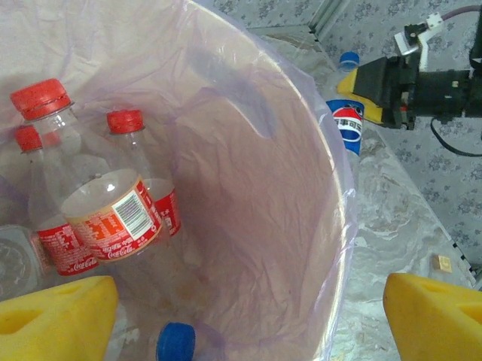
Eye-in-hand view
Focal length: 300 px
- Which edge of the image, right or left, is the gripper closer to than the bottle at pixel (72, 259) is?
(A) right
(B) left
- (A) right
- From the camera's view, which side of the gripper is the bottle at pixel (72, 259) not on, right or left?
(A) left
(B) right
- (B) right
